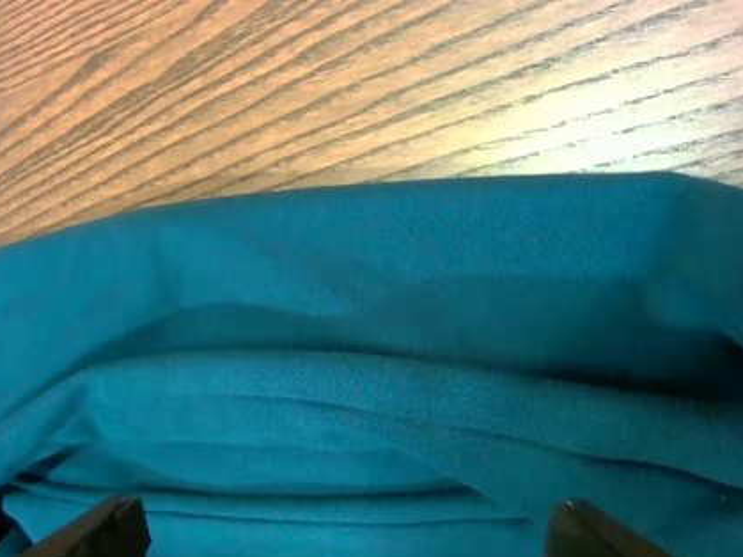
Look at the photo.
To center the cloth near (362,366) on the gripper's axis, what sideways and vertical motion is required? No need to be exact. The alignment correction needed for the cloth near (362,366) in the gripper's frame is 1 cm to the right and 2 cm down.
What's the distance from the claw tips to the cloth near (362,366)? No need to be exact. The fingertips are 10 cm from the cloth near (362,366).
